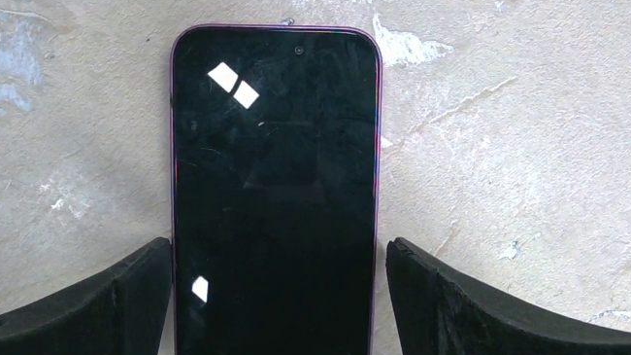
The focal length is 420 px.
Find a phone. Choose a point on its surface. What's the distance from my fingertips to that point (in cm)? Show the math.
Where the fingertips would meet: at (279, 246), depth ~ 15.0 cm
Phone: at (275, 85), depth ~ 14.3 cm
Ahead = object depth - fingertip depth = 14.3 - 15.0 = -0.7 cm
Right of the fingertips ~ -0.2 cm
Down from the fingertips ~ -5.5 cm
Total distance = sqrt(ahead**2 + right**2 + down**2) = sqrt((-0.7)**2 + (-0.2)**2 + (-5.5)**2) = 5.5 cm
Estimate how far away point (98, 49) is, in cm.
14.6
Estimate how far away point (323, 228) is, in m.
0.150
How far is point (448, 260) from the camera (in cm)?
15.9
